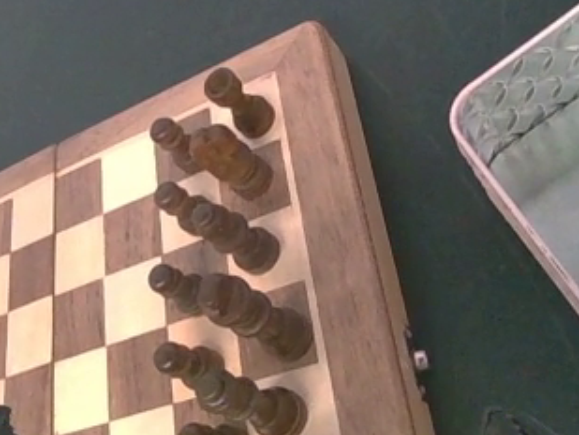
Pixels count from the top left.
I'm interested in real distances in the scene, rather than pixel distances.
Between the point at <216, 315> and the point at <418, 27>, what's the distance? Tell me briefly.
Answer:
Looks like 16.3cm.
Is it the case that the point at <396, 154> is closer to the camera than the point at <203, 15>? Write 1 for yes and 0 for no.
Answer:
1
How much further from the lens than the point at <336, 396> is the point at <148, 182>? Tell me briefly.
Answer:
Just about 7.5cm.
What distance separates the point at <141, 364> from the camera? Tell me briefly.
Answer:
Maybe 27.9cm.
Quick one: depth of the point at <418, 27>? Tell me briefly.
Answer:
31.1cm from the camera.
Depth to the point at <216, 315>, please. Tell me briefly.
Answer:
Close to 21.6cm.
